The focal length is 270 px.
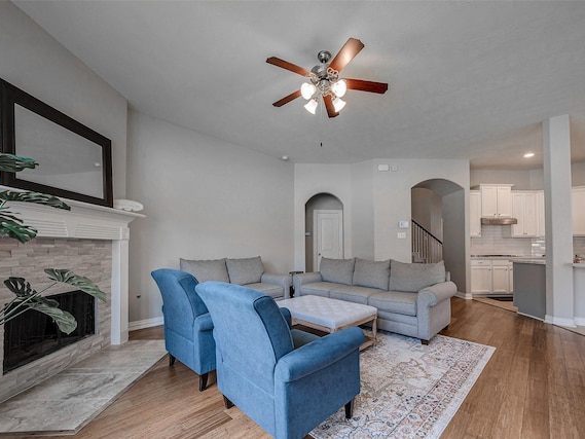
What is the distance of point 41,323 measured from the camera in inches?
99.6

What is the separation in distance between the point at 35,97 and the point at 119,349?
101 inches

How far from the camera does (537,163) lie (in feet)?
19.1

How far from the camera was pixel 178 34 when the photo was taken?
2.35m

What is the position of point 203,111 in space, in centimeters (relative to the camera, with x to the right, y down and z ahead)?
(-120, -147, 378)

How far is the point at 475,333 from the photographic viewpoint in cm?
350

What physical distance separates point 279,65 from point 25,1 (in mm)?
1946

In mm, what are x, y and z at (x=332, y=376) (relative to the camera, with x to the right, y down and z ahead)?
(254, 980, 1695)

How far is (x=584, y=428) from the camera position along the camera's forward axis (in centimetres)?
172

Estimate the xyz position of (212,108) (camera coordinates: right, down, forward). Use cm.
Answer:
(-105, -147, 369)

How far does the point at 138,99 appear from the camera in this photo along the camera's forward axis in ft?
11.5

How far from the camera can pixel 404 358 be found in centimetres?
281

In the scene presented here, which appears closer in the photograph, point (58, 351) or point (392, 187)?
point (58, 351)

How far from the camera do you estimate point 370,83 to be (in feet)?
7.69

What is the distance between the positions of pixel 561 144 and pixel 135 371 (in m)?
5.88

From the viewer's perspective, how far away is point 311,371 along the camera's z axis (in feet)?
4.91

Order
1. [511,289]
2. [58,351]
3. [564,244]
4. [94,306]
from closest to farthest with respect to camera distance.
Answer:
[58,351] < [94,306] < [564,244] < [511,289]

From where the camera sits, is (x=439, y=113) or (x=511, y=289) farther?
(x=511, y=289)

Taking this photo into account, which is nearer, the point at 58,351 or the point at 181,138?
the point at 58,351

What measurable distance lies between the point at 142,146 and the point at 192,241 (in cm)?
156

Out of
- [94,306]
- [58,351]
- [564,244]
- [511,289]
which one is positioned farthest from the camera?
[511,289]

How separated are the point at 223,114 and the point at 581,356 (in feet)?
16.7

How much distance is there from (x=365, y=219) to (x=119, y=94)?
15.3ft
